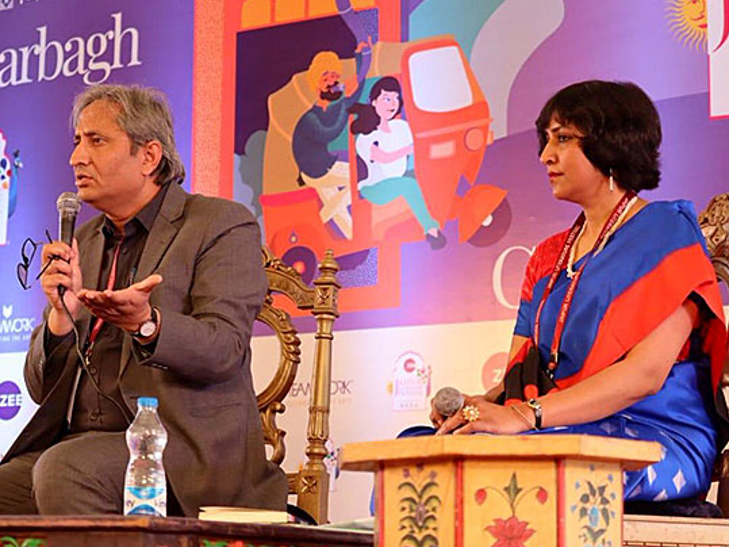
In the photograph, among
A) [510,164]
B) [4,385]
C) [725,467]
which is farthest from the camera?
[4,385]

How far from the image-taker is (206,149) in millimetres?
7626

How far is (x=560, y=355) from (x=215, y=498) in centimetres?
71

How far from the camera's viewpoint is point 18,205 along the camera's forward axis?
27.5ft

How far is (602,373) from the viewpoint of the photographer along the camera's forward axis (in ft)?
13.6

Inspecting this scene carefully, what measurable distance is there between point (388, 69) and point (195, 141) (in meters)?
0.88

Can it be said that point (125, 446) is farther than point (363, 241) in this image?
No

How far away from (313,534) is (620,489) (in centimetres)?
95

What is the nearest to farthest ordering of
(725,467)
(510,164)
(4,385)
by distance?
(725,467)
(510,164)
(4,385)

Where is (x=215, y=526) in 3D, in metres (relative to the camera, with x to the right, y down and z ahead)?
(-0.19, 0.33, 3.19)

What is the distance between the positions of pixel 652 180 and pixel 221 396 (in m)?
0.93

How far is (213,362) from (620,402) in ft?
2.70

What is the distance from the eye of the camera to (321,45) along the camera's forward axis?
24.1 feet

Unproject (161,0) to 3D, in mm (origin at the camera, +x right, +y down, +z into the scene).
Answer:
(-672, -903, 8085)

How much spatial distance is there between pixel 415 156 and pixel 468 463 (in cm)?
441

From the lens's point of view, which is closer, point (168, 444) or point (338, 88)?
point (168, 444)

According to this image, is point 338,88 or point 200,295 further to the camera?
point 338,88

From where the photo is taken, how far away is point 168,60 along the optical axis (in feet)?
26.1

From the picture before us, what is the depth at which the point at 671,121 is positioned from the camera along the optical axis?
6.25 m

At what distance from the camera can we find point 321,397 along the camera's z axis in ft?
18.9

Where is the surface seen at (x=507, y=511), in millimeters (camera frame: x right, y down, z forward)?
(148, 245, 2526)

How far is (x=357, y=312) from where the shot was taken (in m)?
7.01

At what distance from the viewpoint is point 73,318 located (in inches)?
187
